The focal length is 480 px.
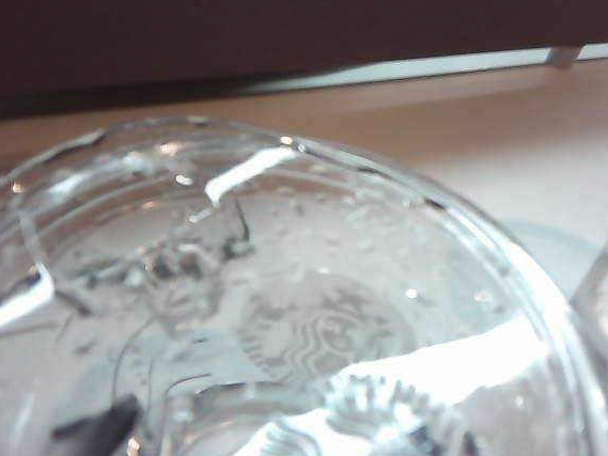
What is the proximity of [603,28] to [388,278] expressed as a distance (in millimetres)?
329

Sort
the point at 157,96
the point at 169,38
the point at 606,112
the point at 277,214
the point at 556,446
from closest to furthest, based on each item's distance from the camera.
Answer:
the point at 556,446, the point at 277,214, the point at 169,38, the point at 157,96, the point at 606,112

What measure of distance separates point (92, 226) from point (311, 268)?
0.10 m

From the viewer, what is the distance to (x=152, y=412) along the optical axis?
6.38 inches

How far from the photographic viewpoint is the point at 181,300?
198 mm

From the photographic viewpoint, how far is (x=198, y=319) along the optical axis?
0.630ft

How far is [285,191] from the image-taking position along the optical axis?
23.9 cm

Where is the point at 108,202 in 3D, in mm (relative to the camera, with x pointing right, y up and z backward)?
(-94, 12, -235)

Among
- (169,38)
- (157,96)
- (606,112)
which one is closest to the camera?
(169,38)

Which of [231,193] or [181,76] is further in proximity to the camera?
[181,76]

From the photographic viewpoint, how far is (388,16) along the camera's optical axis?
1.028 feet

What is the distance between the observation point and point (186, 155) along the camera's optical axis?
260mm

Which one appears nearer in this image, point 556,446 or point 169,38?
point 556,446

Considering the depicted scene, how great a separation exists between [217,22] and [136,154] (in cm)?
9.0

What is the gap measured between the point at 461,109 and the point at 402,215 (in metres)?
0.16

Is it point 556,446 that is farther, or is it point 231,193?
point 231,193

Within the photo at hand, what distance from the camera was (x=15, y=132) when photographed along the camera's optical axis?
0.927 ft

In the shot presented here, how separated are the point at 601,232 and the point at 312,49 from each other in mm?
204

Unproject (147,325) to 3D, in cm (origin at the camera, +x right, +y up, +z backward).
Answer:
(-6.0, -3.7, -18.9)

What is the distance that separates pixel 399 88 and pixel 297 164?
0.15 metres

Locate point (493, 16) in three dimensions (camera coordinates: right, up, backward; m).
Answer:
(0.135, 0.151, -0.342)

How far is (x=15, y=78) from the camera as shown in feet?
0.87

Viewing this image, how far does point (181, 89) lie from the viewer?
322 millimetres
